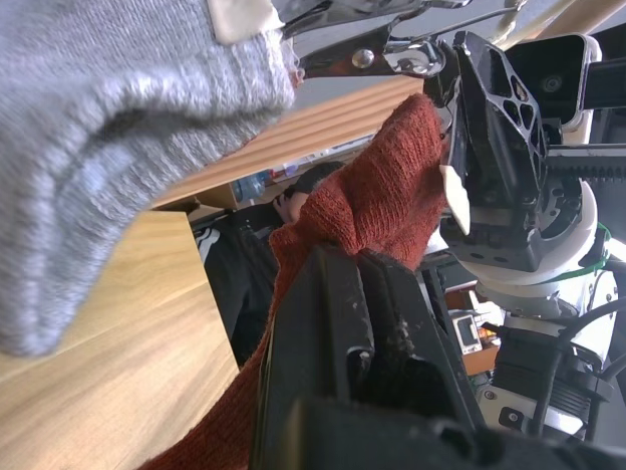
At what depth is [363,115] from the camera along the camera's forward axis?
42.8cm

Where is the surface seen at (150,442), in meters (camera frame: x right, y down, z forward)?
(-0.122, 0.156, 0.293)

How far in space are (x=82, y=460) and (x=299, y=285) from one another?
0.841ft

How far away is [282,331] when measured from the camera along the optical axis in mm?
66

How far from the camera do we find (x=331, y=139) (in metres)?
0.443

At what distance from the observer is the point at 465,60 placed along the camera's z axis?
10.8 cm

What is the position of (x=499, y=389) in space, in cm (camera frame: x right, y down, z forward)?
(11.5, 9.5, 23.9)

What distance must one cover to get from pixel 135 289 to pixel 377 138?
1.090 feet

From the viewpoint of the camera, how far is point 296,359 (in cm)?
6.1

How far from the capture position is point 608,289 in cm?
23.0

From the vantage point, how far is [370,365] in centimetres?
6.3

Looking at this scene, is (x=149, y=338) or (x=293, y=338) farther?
(x=149, y=338)

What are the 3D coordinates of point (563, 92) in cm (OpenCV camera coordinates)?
(9.8, -5.5, 15.1)

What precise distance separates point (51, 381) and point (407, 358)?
10.93 inches

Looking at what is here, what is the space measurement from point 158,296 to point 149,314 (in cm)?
2.6

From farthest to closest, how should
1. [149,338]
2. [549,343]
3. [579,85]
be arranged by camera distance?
[149,338]
[549,343]
[579,85]

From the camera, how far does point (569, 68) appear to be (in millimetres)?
150

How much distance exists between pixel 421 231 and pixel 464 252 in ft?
0.245

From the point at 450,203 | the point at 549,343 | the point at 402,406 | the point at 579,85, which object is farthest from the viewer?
the point at 549,343

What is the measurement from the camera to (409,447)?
0.044m

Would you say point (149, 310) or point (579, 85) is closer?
point (579, 85)

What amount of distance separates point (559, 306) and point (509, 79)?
0.496 feet

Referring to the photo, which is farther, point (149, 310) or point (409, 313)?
point (149, 310)
